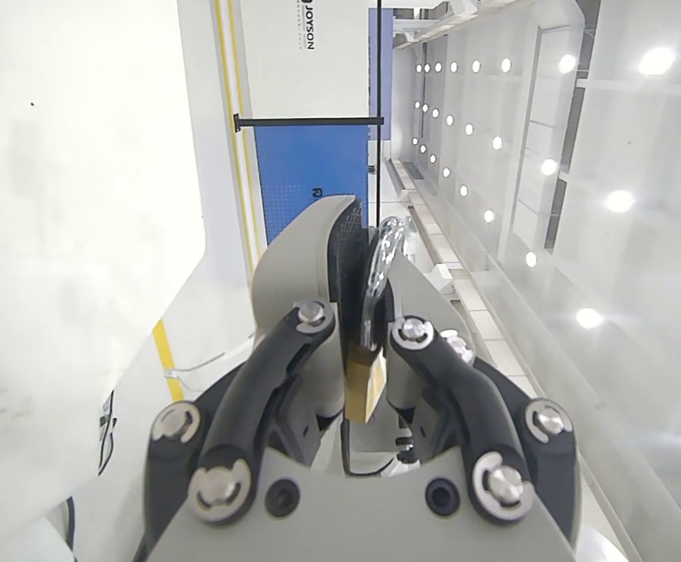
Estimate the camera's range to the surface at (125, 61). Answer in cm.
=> 38.8 cm.
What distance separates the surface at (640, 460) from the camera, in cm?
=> 695.2 cm.
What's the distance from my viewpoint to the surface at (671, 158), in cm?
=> 592.6 cm.
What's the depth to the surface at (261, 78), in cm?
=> 277.6 cm.
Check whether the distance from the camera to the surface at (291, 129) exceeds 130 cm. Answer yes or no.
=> Yes.
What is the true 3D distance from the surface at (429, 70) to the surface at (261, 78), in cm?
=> 955.4 cm.
